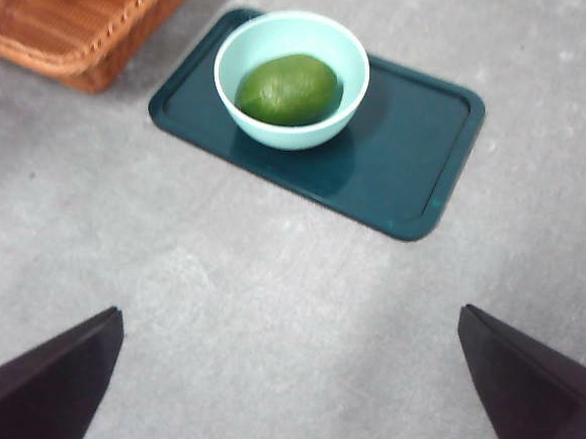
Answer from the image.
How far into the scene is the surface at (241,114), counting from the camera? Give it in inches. From where the picture was taken, the surface at (241,114) is about 13.0 in away.
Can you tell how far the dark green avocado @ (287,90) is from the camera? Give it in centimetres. From the lens, the dark green avocado @ (287,90) is about 34.9 cm away.
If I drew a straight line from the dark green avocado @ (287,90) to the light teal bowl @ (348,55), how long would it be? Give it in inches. The distance from the dark green avocado @ (287,90) to the light teal bowl @ (348,55) is 2.5 in.
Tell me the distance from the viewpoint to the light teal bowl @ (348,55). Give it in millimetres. From where the picture was taken, the light teal bowl @ (348,55) is about 370 mm away.
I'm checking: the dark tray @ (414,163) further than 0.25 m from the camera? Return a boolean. true
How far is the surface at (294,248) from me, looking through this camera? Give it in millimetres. The distance between the lens and the surface at (294,248) is 352 mm.
